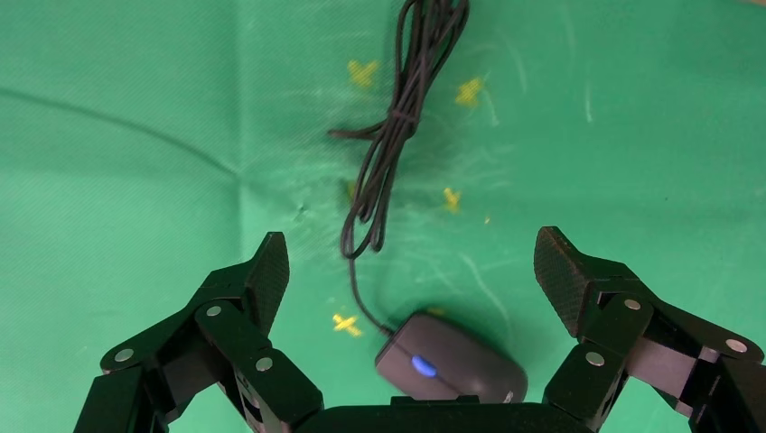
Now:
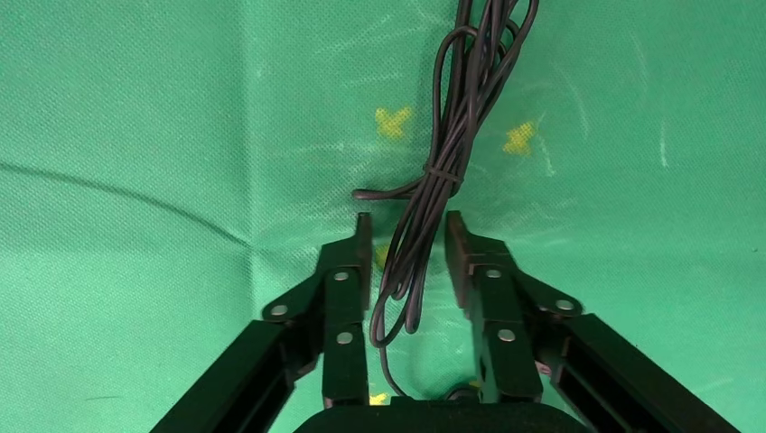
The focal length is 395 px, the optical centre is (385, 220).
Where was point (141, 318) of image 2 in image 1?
[142, 240]
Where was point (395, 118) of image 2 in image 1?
[365, 70]
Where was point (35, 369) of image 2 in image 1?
[47, 284]
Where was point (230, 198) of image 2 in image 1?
[223, 134]
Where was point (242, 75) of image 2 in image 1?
[236, 26]
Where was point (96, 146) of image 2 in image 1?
[108, 82]
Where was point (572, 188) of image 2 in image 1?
[513, 137]
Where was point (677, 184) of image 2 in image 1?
[600, 137]
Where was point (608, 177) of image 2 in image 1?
[543, 129]
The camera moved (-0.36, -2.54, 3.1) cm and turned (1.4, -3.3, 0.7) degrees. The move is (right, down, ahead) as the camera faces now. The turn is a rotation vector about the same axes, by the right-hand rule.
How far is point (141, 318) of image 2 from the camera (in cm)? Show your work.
Same point in image 1: (142, 240)
Lens distortion: small
Corrected for the turn = (142, 240) rotated by (-1.4, 3.3, -0.7) degrees = (172, 252)
Shift in y = 252 - 318 = -66 px
Pixels from centre = 252 - 220 = 32 px
Depth = (focal length × move down - pixels from centre × move ahead) / shift = (395 × (-2.54) - 32 × 3.1) / (-66) = (-1003.3 - 99.2) / (-66) = -1102.5 / (-66) = 16.7 cm
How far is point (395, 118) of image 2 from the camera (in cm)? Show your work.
Same point in image 1: (365, 70)
Lens distortion: small
Corrected for the turn = (365, 70) rotated by (-1.4, 3.3, -0.7) degrees = (386, 81)
Shift in y = 81 - 118 = -37 px
Pixels from centre = 81 - 220 = -139 px
Depth = (focal length × move down - pixels from centre × move ahead) / shift = (395 × (-2.54) - (-139) × 3.1) / (-37) = (-1003.3 - (-430.9)) / (-37) = -572.4 / (-37) = 15.5 cm
